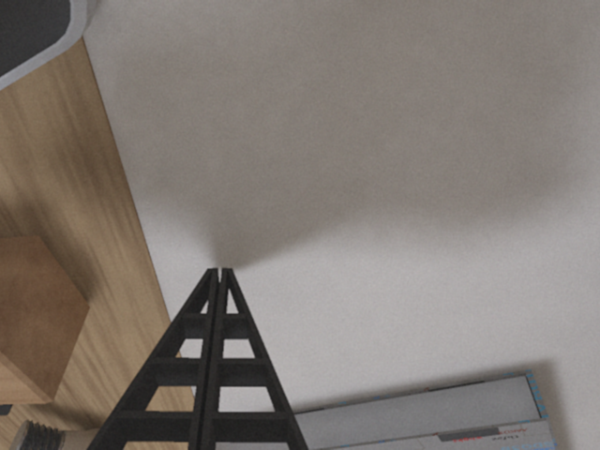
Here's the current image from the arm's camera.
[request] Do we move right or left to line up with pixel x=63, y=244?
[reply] Left.
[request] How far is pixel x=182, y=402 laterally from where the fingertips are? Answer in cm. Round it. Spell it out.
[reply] Left: two centimetres.
